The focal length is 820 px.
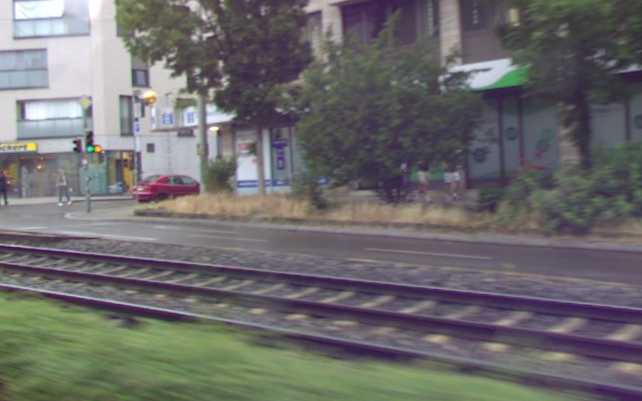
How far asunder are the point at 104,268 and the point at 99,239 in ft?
14.1

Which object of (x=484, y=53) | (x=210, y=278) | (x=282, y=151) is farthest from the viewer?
(x=282, y=151)

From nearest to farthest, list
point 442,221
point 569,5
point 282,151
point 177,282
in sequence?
point 177,282 < point 569,5 < point 442,221 < point 282,151

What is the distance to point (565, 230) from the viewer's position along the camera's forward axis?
16331 mm

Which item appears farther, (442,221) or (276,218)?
(276,218)

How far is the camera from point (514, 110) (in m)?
23.6

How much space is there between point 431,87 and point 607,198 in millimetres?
5935

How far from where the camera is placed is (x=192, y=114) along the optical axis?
33042 mm

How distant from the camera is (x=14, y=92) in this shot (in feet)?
160

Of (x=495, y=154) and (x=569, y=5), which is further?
(x=495, y=154)

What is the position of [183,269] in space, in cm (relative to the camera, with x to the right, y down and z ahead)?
(-219, 107, 1352)

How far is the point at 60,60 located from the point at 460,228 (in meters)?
36.3

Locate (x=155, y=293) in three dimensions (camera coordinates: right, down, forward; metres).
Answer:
(-2.22, 1.22, 11.44)

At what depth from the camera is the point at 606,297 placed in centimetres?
918

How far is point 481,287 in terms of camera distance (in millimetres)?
10292

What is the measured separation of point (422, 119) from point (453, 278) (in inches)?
338

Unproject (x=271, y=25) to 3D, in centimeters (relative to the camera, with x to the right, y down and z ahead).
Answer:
(-141, -492, 2363)

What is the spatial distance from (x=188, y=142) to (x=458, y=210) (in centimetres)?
3362

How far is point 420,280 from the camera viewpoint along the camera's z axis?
11.0 metres

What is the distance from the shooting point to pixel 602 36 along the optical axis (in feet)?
49.0

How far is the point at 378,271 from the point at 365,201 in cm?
1221

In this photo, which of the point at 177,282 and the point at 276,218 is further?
the point at 276,218

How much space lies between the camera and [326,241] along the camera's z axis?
17.7 m
